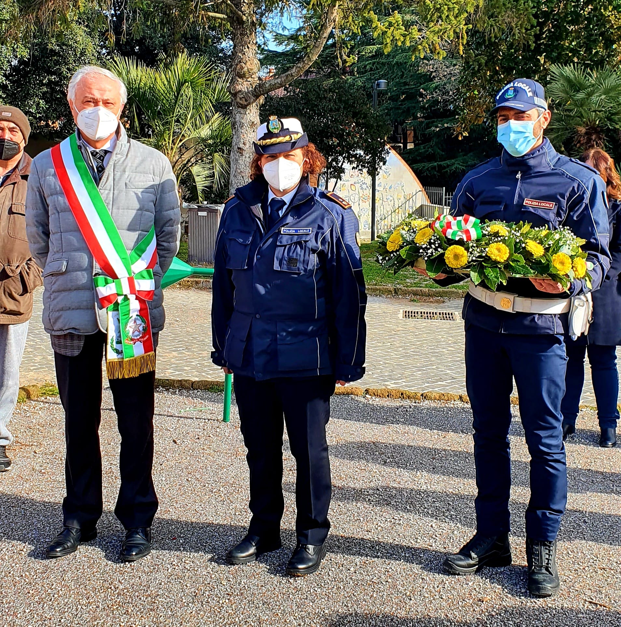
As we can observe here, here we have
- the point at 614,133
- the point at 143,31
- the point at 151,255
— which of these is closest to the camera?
the point at 151,255

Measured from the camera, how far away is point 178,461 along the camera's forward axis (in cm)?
516

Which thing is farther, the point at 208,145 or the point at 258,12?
the point at 208,145

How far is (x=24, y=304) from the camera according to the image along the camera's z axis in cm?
494

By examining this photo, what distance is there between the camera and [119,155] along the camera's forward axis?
3.72m

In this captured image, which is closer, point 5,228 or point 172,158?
point 5,228

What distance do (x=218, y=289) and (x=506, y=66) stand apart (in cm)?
1496

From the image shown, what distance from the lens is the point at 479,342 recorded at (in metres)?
3.62

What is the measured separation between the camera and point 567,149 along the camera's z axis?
15.0m

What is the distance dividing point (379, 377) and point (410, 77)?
33.6 m

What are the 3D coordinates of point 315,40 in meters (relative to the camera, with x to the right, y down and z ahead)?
(0.10, -5.61, 15.49)

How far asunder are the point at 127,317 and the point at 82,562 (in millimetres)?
1214

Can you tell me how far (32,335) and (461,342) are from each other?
5303mm

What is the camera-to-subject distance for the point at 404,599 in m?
3.35

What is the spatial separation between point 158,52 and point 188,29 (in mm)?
8708

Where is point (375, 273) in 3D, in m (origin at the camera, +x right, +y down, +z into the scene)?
(1.31, -0.80, 15.17)

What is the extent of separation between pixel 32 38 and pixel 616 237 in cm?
1753

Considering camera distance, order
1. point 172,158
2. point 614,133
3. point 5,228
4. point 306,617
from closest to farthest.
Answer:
point 306,617 < point 5,228 < point 614,133 < point 172,158

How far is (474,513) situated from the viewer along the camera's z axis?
433 centimetres

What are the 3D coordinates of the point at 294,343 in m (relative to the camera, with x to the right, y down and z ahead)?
(-0.08, 0.14, 3.53)

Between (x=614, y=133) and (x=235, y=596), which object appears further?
(x=614, y=133)

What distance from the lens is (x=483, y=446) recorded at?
12.1ft

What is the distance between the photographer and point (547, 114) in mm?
3654
